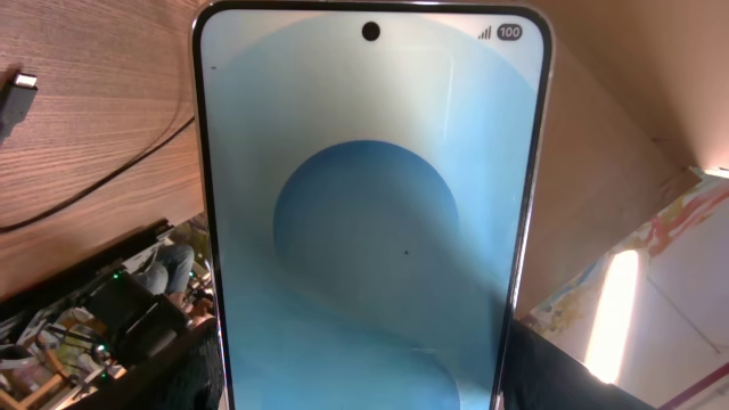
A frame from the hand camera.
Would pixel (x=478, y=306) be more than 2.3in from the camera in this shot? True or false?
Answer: True
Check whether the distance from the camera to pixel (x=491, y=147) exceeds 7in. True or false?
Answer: False
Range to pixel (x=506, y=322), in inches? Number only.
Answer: 3.4
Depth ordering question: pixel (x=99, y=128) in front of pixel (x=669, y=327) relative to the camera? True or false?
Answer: True
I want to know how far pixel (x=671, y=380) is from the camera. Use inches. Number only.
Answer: 72.6
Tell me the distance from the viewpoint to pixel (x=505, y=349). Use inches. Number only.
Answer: 3.5
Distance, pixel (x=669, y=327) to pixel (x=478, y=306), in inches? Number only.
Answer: 104.0
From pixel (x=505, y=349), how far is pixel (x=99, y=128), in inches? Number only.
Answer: 12.3
